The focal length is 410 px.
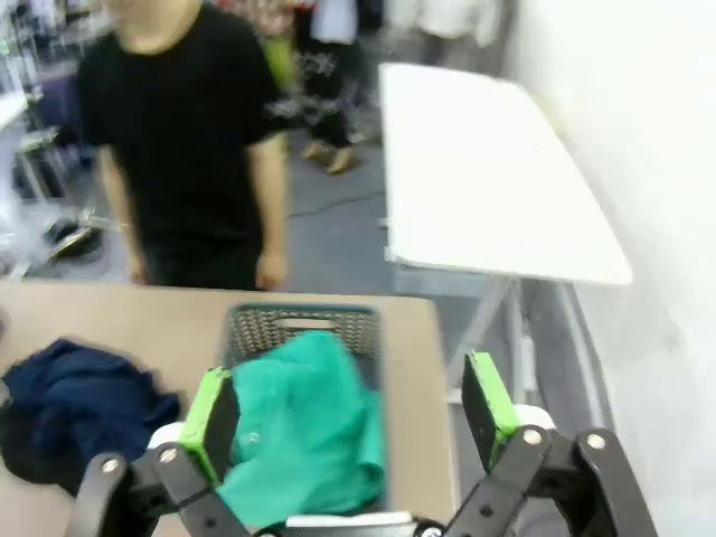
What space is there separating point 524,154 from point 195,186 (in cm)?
93.1

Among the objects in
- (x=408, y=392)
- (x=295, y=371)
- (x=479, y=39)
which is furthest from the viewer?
(x=479, y=39)

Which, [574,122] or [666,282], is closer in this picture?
[666,282]

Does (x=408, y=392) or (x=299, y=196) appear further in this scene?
(x=299, y=196)

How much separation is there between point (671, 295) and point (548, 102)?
1.495 metres

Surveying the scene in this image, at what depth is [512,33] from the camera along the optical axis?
2538mm

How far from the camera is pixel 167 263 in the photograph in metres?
0.880

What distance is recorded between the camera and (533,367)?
1648 millimetres

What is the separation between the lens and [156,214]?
2.602ft

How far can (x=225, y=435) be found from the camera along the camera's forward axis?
0.118 m

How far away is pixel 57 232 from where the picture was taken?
1995 mm

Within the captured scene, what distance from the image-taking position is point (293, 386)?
0.449 metres

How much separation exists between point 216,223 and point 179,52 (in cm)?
36.9

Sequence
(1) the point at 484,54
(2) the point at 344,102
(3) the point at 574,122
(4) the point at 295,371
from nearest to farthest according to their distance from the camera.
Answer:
(4) the point at 295,371 → (3) the point at 574,122 → (2) the point at 344,102 → (1) the point at 484,54

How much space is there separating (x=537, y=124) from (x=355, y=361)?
3.719 feet

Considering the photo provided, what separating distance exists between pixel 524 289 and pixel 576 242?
1.141m

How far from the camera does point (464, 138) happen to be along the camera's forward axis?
116.9 cm

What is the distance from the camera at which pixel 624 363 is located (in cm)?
140.9

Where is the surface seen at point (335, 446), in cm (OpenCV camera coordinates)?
(-2.7, 20.3, 46.2)

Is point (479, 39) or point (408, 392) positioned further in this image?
point (479, 39)

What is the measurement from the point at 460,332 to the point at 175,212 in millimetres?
1365

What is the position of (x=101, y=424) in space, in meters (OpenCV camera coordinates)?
(-0.366, 0.209, 0.476)

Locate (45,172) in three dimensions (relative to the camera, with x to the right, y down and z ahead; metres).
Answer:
(-2.103, -0.711, 2.107)
